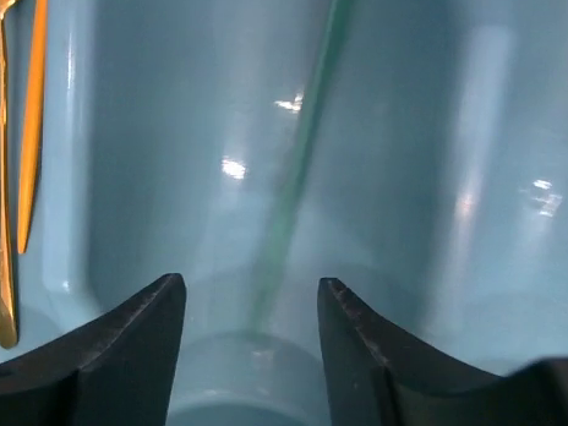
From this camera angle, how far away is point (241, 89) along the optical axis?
19.0cm

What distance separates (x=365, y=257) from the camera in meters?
0.200

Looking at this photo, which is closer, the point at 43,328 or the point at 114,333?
the point at 114,333

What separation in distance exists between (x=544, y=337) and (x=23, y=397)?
0.210 meters

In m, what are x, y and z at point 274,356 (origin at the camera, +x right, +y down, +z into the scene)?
(-0.004, 0.063, 0.208)

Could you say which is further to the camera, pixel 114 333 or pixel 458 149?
pixel 458 149

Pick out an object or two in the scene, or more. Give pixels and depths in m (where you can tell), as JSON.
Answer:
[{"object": "blurred thin green utensil", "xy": [304, 138], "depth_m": 0.194}, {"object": "teal tray", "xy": [518, 175], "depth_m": 0.196}, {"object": "orange utensil", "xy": [34, 102]}, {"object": "gold spoon", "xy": [1, 114], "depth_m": 0.192}]

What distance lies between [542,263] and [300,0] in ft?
0.479

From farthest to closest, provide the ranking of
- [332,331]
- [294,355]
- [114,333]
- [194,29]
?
[294,355] → [194,29] → [332,331] → [114,333]

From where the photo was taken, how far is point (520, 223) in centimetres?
19.8

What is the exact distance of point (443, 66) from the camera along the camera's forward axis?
0.189 metres

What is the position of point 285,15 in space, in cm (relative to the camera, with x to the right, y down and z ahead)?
(0.1, -7.6, 18.8)

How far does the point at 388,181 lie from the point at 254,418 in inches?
4.64

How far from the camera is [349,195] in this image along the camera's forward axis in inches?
7.74

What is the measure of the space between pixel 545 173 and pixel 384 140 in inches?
2.64

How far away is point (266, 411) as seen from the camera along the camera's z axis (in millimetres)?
210

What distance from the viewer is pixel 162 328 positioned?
0.120 metres

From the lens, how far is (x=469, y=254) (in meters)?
0.198
